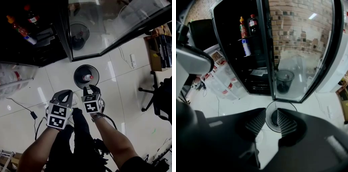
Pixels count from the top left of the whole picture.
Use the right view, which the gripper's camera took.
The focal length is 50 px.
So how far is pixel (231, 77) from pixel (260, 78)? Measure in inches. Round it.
roughly 19 in
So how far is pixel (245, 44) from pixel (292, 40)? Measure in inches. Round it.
roughly 21 in
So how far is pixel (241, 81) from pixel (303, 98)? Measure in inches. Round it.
roughly 28 in
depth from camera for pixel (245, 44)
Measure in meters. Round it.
roughly 0.32 m
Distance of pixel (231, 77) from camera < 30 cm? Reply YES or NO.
NO
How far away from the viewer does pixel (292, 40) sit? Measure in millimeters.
roughly 399 mm
